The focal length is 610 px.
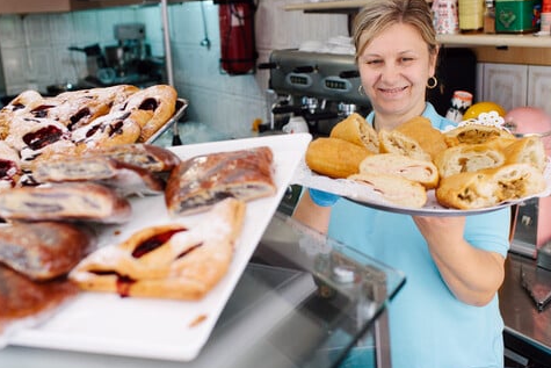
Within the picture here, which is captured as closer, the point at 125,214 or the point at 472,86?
the point at 125,214

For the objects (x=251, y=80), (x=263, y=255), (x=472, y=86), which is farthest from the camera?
(x=251, y=80)

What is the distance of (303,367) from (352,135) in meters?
0.47

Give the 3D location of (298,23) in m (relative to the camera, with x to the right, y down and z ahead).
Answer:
(0.11, -0.78, 2.99)

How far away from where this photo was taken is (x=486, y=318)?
3.70 ft

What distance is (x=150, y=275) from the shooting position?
50 centimetres

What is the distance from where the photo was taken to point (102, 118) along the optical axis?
889 millimetres

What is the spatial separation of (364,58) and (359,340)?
875mm

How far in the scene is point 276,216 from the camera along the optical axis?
745 millimetres

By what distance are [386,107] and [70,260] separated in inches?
36.2

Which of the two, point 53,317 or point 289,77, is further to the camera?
point 289,77

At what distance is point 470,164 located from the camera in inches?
32.1

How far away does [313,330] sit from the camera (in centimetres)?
55

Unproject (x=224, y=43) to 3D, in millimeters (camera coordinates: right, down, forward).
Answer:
(-274, -754, 3309)

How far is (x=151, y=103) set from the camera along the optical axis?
36.7 inches

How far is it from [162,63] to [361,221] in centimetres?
319

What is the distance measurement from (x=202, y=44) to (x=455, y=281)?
303 centimetres

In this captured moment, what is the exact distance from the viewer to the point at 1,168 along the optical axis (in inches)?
31.2

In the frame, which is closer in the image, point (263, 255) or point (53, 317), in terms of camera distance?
point (53, 317)

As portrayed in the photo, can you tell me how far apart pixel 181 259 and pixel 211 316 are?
7 centimetres

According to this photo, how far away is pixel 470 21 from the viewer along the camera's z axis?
69.4 inches

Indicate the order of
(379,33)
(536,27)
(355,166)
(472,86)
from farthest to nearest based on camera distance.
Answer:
1. (472,86)
2. (536,27)
3. (379,33)
4. (355,166)

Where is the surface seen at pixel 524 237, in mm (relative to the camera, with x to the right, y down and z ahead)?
(736, 158, 1799)
